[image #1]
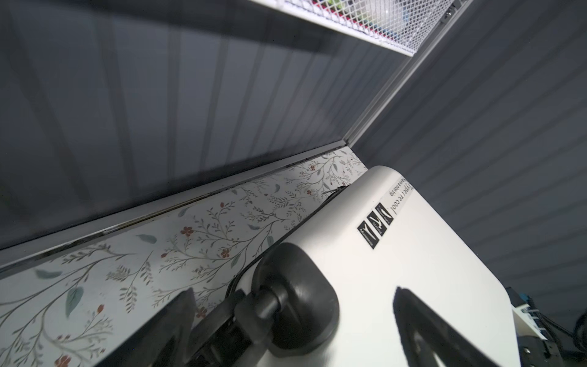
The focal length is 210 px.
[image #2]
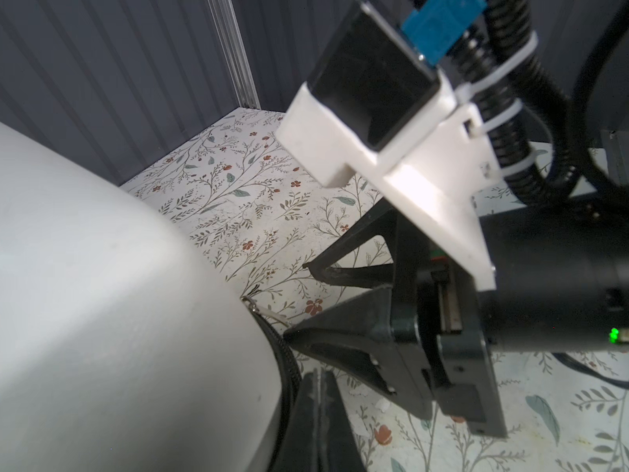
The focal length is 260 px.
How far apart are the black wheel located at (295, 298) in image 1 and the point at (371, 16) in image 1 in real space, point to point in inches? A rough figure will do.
~9 in.

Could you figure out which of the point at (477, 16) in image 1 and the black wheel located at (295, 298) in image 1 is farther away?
The point at (477, 16) in image 1.

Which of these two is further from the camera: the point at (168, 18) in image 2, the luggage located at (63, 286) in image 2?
The point at (168, 18) in image 2.

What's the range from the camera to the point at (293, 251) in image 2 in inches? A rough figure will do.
~13 in.

